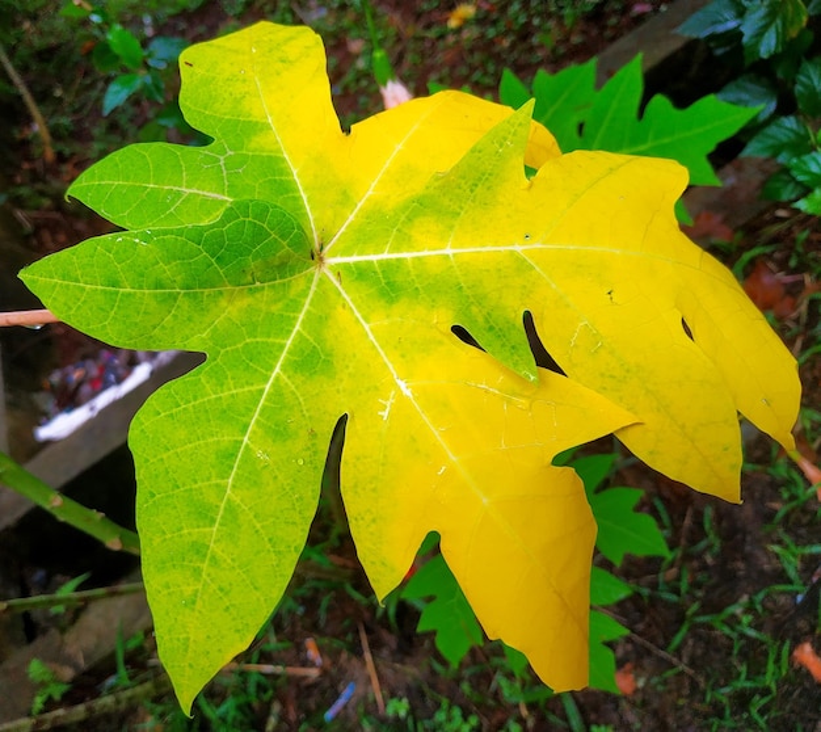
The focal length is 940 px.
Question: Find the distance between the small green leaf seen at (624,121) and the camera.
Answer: 53.7 cm

